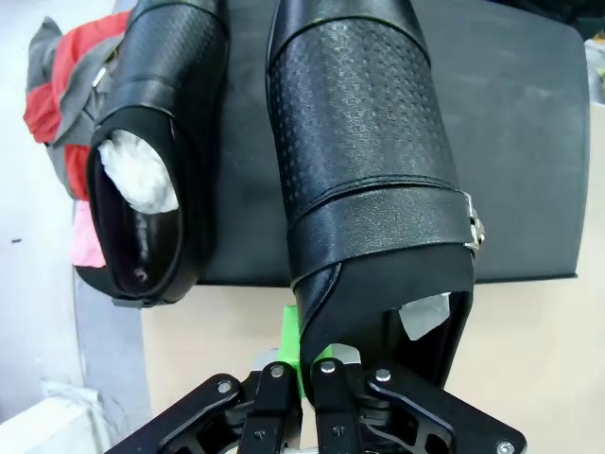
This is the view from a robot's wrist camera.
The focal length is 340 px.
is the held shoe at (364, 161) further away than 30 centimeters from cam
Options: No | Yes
No
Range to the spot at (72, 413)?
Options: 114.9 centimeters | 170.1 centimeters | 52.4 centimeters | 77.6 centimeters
114.9 centimeters
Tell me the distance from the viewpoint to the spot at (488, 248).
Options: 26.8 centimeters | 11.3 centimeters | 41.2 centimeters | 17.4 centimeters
26.8 centimeters
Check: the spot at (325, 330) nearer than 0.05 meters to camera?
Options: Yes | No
No
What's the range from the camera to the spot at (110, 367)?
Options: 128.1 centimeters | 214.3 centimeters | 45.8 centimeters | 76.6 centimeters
128.1 centimeters
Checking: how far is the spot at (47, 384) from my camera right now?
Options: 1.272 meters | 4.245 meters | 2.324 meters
1.272 meters
